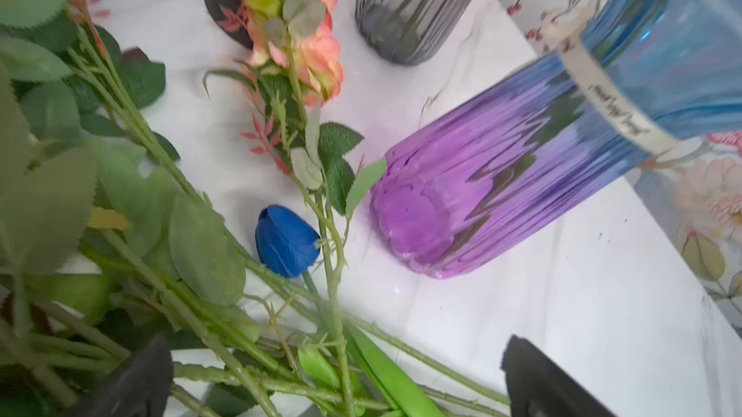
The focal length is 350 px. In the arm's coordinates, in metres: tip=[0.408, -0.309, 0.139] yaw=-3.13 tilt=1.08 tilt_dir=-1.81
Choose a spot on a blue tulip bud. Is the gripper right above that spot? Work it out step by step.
Blue tulip bud: at (284, 240)
Spot straight below the gripper: (257, 376)
Offset right in the image ≈ 0.009 m
Offset up in the image ≈ 0.064 m
Image right, in the arm's axes = (cos(yaw), sin(yaw)) = (cos(-3.13), sin(-3.13)) = (-1.000, -0.012)
Image up, in the arm's axes = (-sin(yaw), cos(yaw)) = (0.012, -1.000)
Move = offset right · image right + offset up · image up = 0.009 · (-1.000, -0.012) + 0.064 · (0.012, -1.000) = (-0.008, -0.064) m
Target = tip + move = (0.408, -0.309) + (-0.008, -0.064) = (0.400, -0.373) m
Length of the move = √((-0.008)² + (-0.064)²) = 0.064 m
Lined up (within 0.02 m)? 0.064 ≥ 0.02, so no
